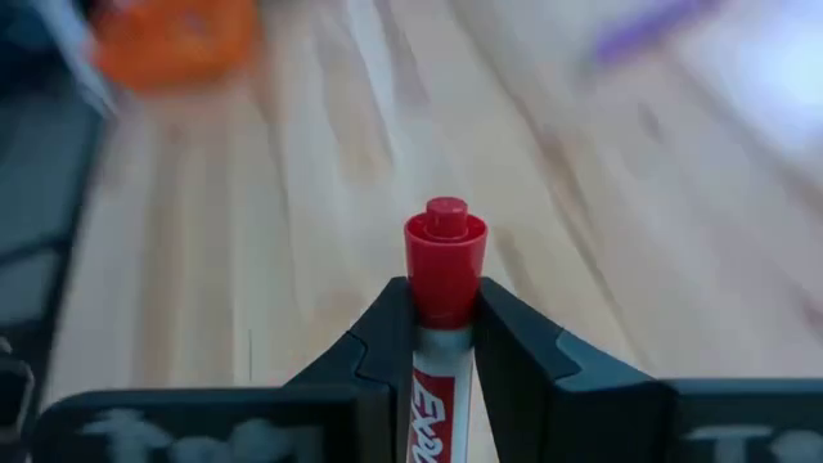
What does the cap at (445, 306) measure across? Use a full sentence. To fit around the cap at (445, 306), the fingers should spread 1.7 cm.
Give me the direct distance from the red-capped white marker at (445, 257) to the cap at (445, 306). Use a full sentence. In the real scene, the red-capped white marker at (445, 257) and the cap at (445, 306) are separated by 1.2 cm, point to point.
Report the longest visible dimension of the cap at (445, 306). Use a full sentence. From one end to the other, the cap at (445, 306) is roughly 2.9 cm.
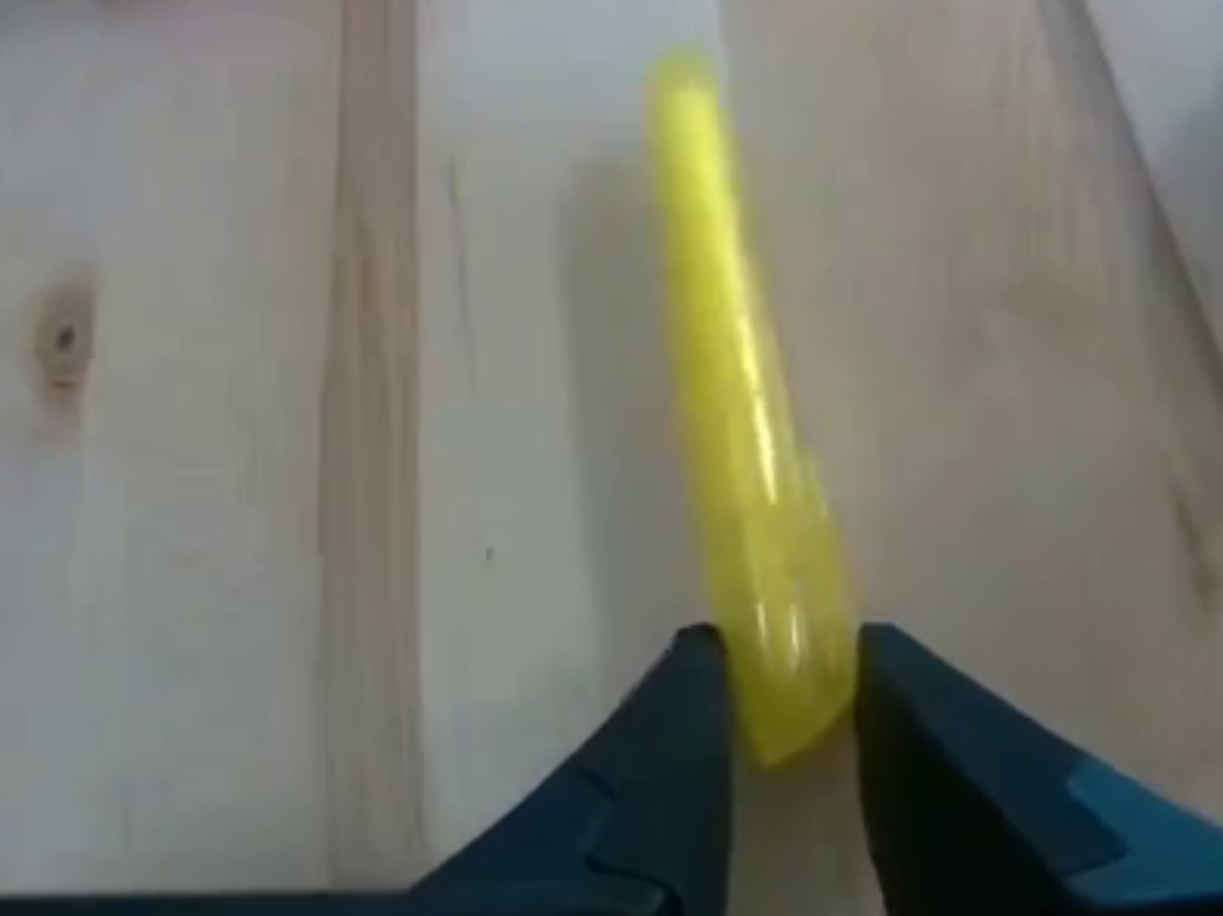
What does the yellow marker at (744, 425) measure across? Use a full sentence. To fit around the yellow marker at (744, 425), the fingers should spread 1.1 cm.
